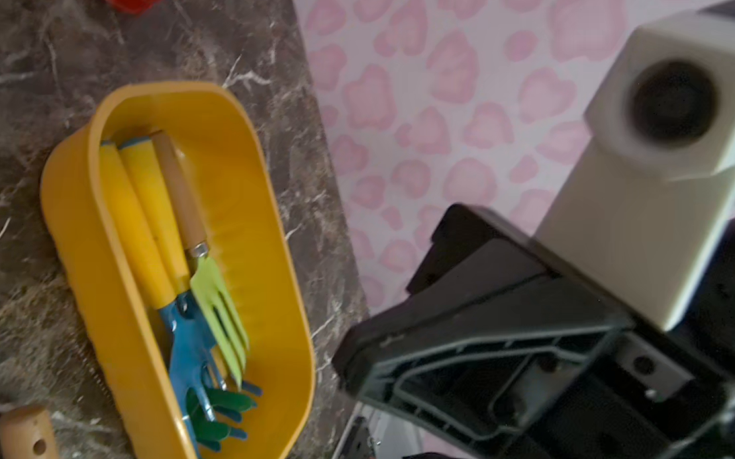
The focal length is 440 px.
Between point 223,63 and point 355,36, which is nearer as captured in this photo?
point 223,63

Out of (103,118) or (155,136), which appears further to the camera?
(155,136)

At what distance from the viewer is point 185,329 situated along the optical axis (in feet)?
0.90

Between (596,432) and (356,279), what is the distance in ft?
1.72

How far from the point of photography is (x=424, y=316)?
0.14 meters

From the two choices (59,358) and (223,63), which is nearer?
(59,358)

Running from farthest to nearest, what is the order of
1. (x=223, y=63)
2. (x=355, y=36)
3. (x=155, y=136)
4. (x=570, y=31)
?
(x=355, y=36) → (x=570, y=31) → (x=223, y=63) → (x=155, y=136)

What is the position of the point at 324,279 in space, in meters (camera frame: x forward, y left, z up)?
(0.569, 0.059, -0.061)

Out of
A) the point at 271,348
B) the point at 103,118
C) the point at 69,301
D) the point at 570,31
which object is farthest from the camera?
the point at 570,31

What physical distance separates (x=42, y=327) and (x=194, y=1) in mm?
301

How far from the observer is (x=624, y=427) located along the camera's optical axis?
0.537 feet

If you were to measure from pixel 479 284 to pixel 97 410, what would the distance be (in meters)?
0.22

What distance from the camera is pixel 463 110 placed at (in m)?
0.69

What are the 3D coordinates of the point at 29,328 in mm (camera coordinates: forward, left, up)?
(198, 178, -48)

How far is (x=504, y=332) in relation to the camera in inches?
5.60

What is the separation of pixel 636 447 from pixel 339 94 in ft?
2.08

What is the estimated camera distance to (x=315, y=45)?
0.71m

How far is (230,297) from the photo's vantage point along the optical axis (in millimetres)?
354

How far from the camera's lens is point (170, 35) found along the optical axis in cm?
34.8

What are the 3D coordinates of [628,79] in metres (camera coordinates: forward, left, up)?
(0.151, -0.068, 0.038)

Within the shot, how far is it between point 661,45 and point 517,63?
54.5cm

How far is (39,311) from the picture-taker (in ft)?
0.67

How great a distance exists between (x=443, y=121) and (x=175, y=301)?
512 mm
